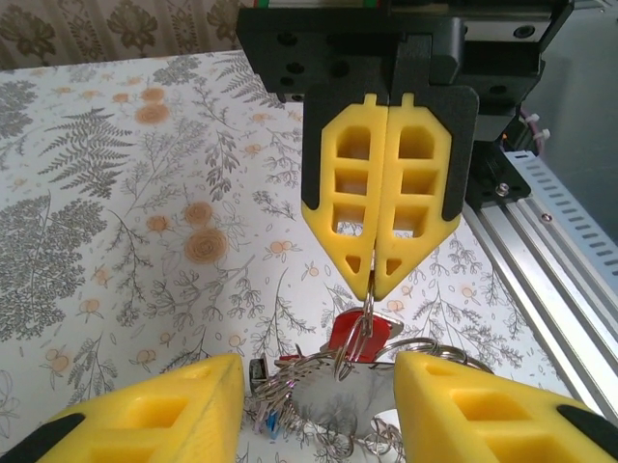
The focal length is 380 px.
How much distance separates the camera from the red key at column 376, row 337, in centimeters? Roughly 14.2 cm
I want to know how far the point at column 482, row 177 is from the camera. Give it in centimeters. Roughly 40.1 cm
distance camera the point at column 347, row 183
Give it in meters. Roughly 0.125 m
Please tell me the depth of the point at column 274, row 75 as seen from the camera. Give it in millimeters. Roughly 139 mm
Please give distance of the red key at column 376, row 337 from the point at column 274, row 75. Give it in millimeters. Roughly 105 mm
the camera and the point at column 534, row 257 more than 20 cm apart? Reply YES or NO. YES
